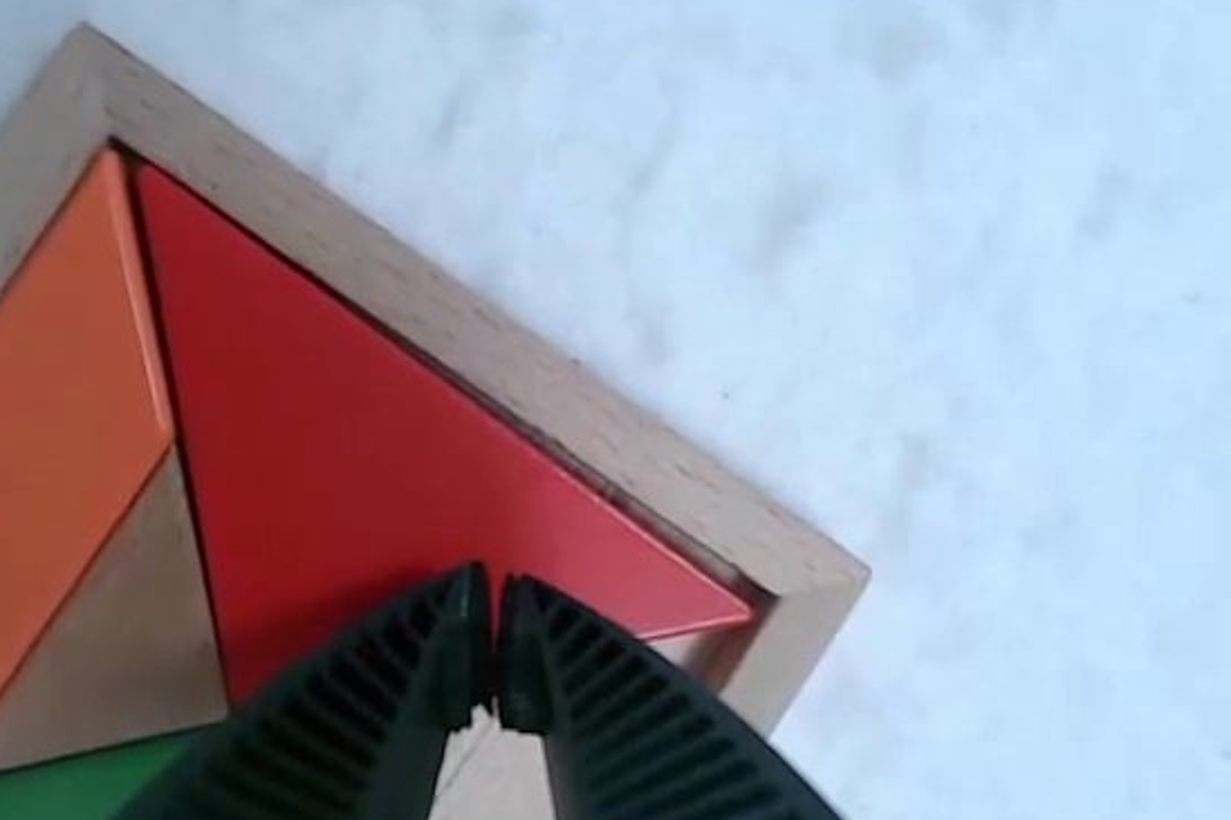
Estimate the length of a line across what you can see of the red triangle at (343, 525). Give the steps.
Physical size ≈ 4.9 cm
Endpoints: (227, 682), (451, 382)
Size in pixels = √((451 - 227)² + (682 - 382)²) = 374 px
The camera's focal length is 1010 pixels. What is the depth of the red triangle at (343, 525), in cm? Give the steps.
Distance = focal length · physical size / size in pixels = 1010 · 4.9 / 374 = 13.2 cm
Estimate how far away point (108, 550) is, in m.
0.13
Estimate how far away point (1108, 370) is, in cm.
15.4
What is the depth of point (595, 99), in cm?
13.8
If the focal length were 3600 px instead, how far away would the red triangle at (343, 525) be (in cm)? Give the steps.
Distance = focal length · physical size / size in pixels = 3600 · 4.9 / 374 = 47.2 cm
